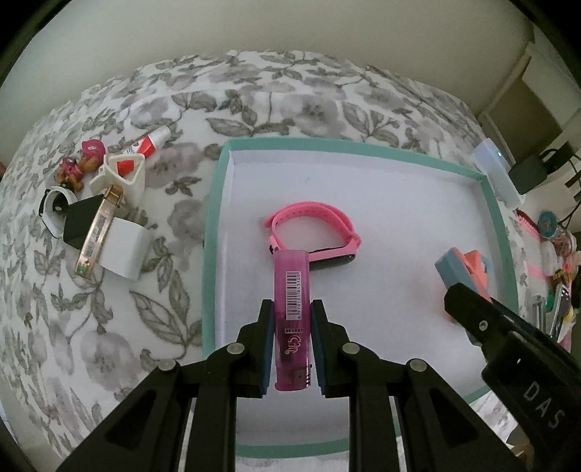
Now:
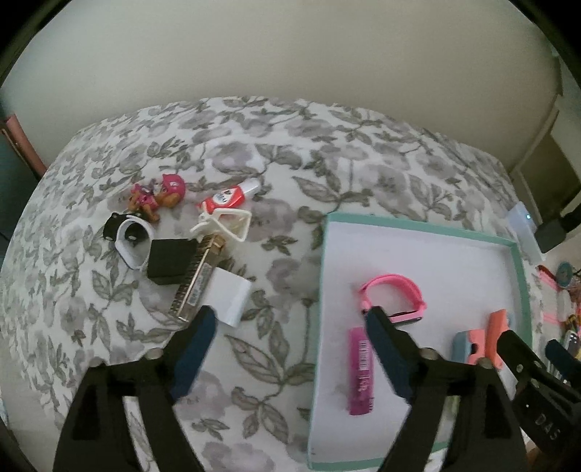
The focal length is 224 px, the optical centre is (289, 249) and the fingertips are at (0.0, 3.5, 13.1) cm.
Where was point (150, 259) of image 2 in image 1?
[65, 224]
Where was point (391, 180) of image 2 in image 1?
[319, 108]
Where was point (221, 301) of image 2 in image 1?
[115, 251]
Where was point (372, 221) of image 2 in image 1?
[282, 144]
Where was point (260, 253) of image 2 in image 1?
[163, 198]
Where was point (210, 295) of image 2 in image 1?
[107, 247]
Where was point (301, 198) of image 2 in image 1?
[211, 136]
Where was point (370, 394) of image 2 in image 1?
[305, 359]
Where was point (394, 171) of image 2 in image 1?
[323, 99]
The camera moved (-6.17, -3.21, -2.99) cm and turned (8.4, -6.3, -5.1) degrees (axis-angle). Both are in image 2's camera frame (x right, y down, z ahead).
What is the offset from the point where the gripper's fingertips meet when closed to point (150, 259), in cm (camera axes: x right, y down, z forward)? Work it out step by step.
Same point in image 1: (65, 224)
Lens distortion: too large to triangulate
Depth by eye ≈ 18.8 cm
Right of the camera ≈ -13.6 cm
Down from the camera ≈ 1.0 cm
From the fingertips = (right, down, depth) - fingertips = (-13.6, 1.0, 18.8) - (0.0, 3.5, 13.1) = (-13.6, -2.5, 5.7) cm
If I closed now, would that point be between the fingertips? no
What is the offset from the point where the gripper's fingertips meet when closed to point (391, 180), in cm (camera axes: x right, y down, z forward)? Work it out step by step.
Same point in image 1: (319, 108)
Lens distortion: too large to triangulate
Depth by eye ≈ 25.6 cm
Right of the camera ≈ 13.1 cm
Down from the camera ≈ -8.9 cm
From the fingertips = (right, down, depth) - fingertips = (13.1, -8.9, 25.6) - (0.0, 3.5, 13.1) = (13.1, -12.4, 12.5) cm
If I closed now, would that point be between the fingertips? no
